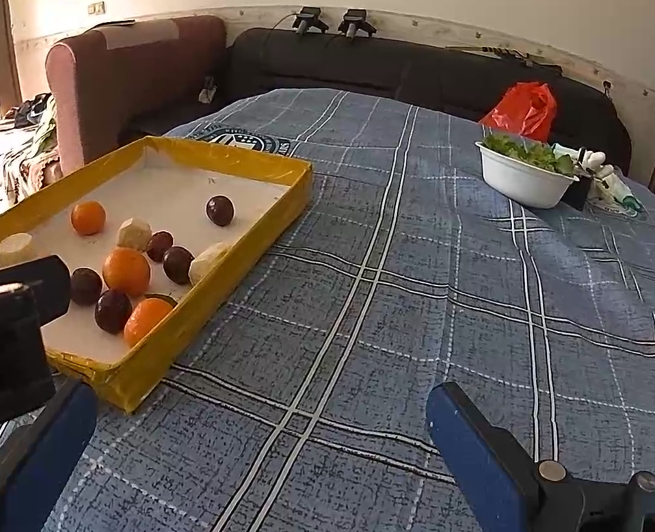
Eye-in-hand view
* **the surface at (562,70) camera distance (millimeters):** 1446
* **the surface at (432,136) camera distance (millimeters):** 678
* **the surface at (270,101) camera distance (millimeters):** 757
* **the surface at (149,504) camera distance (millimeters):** 152
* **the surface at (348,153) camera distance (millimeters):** 554
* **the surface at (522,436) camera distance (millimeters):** 215
